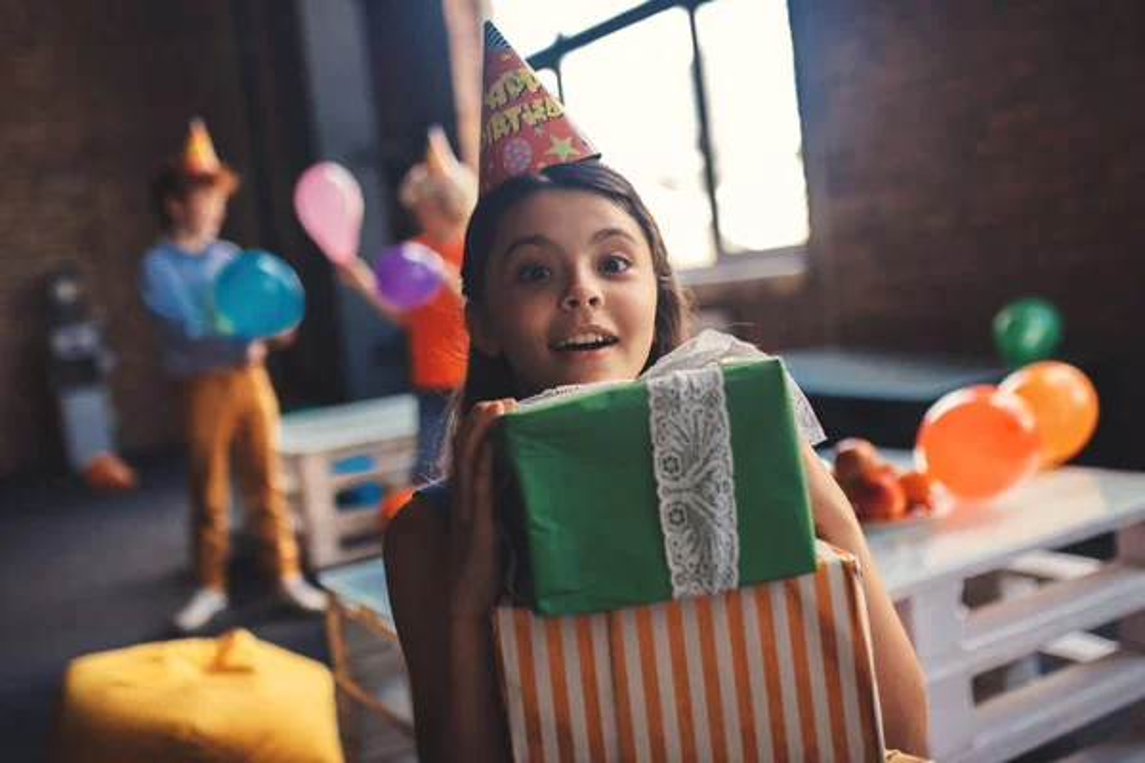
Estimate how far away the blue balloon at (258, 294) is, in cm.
263.9
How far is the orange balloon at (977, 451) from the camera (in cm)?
154.7
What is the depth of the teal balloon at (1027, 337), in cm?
280.7
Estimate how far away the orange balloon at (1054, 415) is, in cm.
178.4
